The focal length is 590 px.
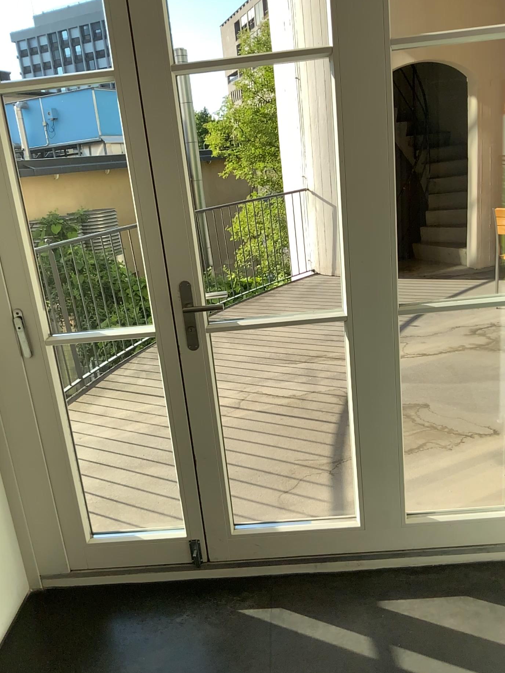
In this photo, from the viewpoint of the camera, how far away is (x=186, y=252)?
6.05 ft

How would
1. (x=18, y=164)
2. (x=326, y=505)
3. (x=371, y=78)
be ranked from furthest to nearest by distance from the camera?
(x=326, y=505) > (x=18, y=164) > (x=371, y=78)

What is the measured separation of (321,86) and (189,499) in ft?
4.72

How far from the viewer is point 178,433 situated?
2.02 m

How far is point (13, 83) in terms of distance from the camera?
1.72m

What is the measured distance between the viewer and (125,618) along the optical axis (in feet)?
6.63

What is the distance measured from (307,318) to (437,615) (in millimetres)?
1044

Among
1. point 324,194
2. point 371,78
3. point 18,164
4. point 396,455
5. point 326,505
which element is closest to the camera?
point 371,78

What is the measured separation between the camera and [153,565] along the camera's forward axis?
218 cm

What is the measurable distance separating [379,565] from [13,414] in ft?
4.61

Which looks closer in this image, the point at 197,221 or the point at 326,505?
the point at 197,221

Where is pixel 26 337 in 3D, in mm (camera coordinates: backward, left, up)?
(-1931, 741, -3)

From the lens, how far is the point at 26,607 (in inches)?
83.3

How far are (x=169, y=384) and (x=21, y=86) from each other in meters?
1.01

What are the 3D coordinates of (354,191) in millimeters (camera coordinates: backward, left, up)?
(-1762, -307, 436)

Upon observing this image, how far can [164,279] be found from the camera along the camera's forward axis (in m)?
1.87

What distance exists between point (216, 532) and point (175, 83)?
4.96 feet

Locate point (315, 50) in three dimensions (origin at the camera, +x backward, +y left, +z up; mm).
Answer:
(-1717, -186, 836)

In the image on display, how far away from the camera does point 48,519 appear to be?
2136 mm

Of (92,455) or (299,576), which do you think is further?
(92,455)

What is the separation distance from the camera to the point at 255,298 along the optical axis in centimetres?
207

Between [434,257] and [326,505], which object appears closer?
[326,505]

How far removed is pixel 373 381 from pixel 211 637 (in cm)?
98
